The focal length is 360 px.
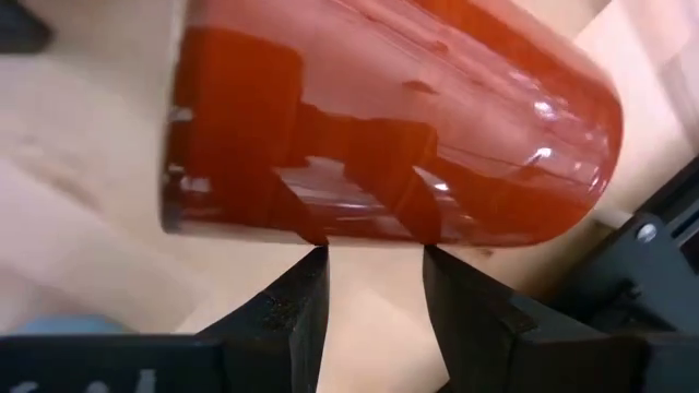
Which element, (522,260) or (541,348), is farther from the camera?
(522,260)

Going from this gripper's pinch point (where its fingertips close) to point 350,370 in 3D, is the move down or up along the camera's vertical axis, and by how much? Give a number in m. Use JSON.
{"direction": "down", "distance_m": 0.087}

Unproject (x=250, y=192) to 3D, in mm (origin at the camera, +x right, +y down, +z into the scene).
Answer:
(-20, -1, 74)

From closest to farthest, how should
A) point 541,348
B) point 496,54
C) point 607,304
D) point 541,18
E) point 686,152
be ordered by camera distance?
point 541,348, point 496,54, point 541,18, point 607,304, point 686,152

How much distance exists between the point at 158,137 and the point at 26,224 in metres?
0.068

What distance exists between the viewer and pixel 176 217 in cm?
7.6

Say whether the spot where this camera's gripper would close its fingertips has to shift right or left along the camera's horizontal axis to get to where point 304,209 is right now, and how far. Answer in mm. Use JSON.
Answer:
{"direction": "left", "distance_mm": 20}

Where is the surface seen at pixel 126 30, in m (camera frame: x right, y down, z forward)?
(-0.084, -0.065, 0.135)

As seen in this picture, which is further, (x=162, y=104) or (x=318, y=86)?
(x=162, y=104)

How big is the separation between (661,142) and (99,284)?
31.8cm

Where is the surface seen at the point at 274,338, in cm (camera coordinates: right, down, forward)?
(-1.1, 2.2, 5.6)

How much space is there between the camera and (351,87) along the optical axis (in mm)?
70

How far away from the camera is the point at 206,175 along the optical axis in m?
0.070

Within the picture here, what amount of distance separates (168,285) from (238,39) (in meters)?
0.148

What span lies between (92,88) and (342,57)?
0.124 meters

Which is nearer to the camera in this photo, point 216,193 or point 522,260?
point 216,193

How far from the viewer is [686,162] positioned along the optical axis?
22.0cm

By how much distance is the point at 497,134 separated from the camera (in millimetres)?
84

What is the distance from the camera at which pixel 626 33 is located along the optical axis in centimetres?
18.2

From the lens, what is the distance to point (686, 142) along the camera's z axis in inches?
8.46

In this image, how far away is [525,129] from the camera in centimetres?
8.6

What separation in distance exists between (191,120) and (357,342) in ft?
0.589

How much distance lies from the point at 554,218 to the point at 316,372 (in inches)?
3.05

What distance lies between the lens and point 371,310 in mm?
204

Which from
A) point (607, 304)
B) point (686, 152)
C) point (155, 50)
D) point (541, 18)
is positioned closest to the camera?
point (155, 50)

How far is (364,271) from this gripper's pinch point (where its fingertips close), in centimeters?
8.7

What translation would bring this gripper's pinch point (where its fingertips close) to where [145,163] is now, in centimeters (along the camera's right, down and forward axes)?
(-9.7, -3.4, 4.3)
